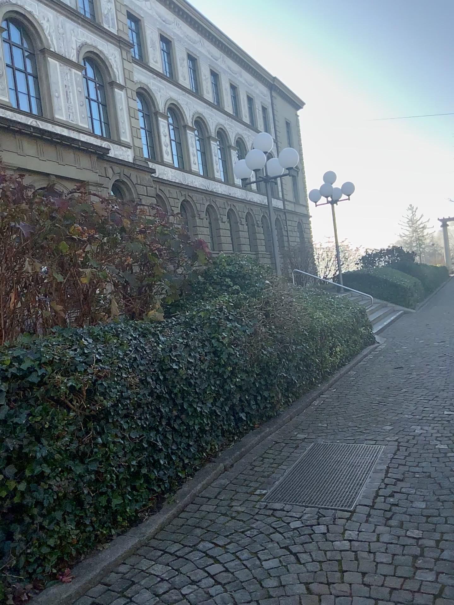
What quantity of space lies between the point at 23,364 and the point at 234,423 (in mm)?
2509

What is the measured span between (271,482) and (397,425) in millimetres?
1687

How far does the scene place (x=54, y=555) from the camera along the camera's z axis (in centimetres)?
276

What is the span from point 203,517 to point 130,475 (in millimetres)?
575

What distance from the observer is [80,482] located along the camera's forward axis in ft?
9.74

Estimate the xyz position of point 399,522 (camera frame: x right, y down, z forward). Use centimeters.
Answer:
(106, 139, 307)

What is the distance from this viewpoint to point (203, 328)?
491 centimetres

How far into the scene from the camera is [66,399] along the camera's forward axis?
311cm

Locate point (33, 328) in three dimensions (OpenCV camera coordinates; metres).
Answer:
(-1.61, 0.27, 4.18)

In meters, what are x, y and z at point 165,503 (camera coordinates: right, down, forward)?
(-0.44, 1.51, 3.65)

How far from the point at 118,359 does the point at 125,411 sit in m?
0.38

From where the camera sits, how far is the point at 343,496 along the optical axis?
351cm

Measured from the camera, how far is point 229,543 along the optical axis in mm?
3018

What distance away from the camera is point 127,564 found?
2.87 m

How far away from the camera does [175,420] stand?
4.10 meters

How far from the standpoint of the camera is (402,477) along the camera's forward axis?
3.73 metres
